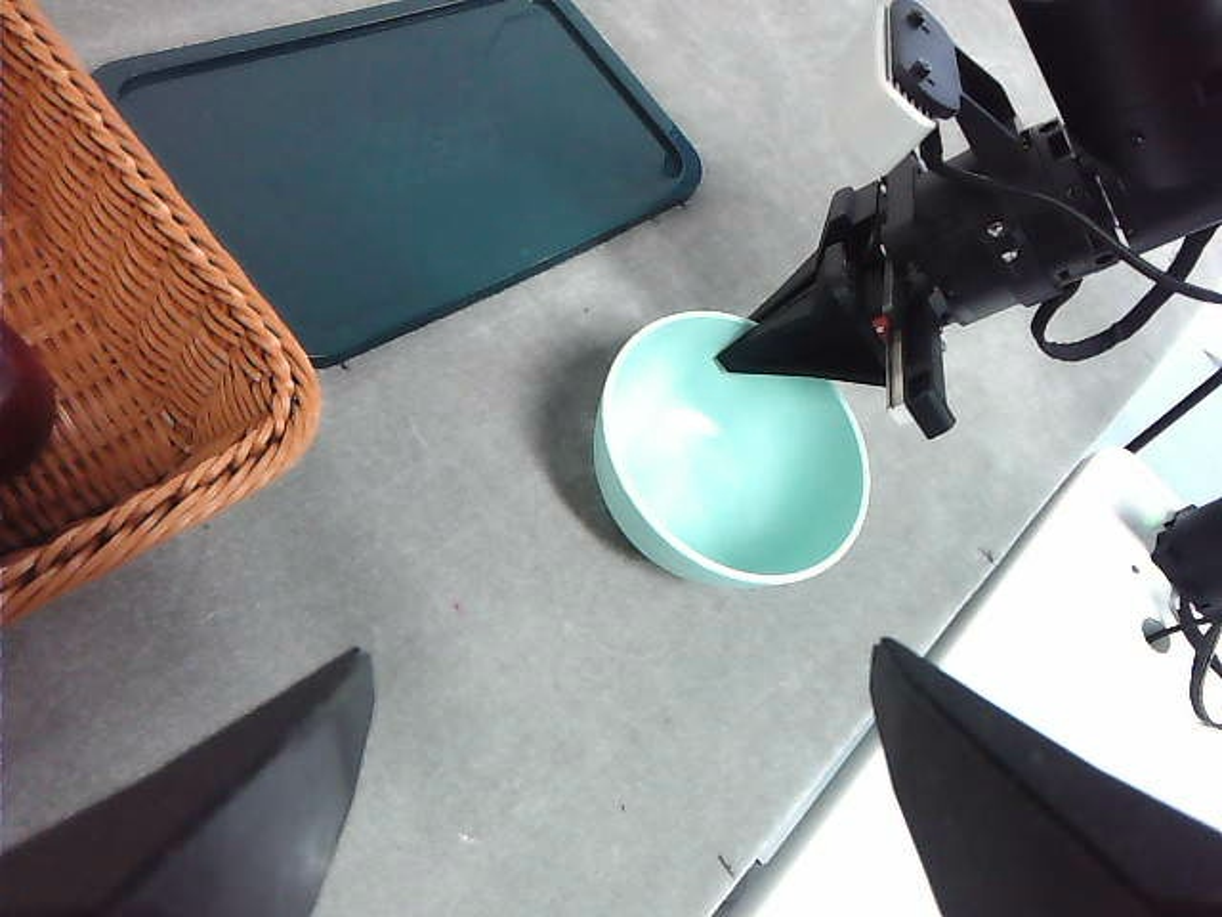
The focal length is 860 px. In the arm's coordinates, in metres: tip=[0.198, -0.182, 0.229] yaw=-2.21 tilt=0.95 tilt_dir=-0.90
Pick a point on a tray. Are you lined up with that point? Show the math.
Tray: pixel (392, 163)
Going straight down, the gripper lands at: (422, 858)
Gap right in the image ≈ -0.052 m
Gap up in the image ≈ 0.291 m
Image right, in the arm's axes = (cos(yaw), sin(yaw)) = (cos(-2.21), sin(-2.21)) = (-0.597, -0.803)
Image up, in the arm's axes = (-sin(yaw), cos(yaw)) = (0.803, -0.597)
Move = gap right · image right + gap up · image up = -0.052 · (-0.597, -0.803) + 0.291 · (0.803, -0.597) = (0.265, -0.132) m
Goal = tip + move = (0.198, -0.182) + (0.265, -0.132) = (0.463, -0.314) m
Distance to move = √(0.265² + (-0.132)²) = 0.296 m
Lined up (within 0.02 m)? 0.296 ≥ 0.02, so no
